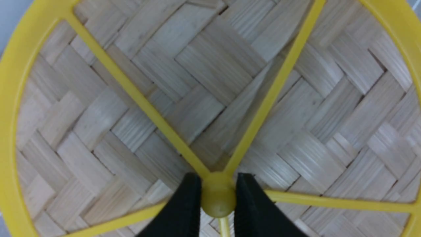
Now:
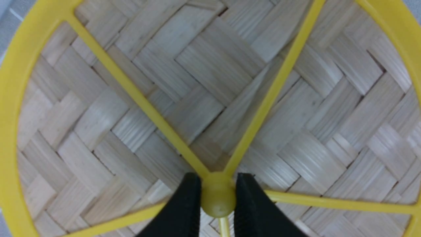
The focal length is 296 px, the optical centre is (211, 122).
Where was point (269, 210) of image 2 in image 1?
on the gripper
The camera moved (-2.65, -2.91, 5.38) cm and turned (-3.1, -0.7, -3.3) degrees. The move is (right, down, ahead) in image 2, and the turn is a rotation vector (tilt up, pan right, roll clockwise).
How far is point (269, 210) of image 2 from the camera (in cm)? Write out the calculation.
Same point in image 1: it moves with the camera, so can't triangulate
Depth by eye ≈ 8.7 cm
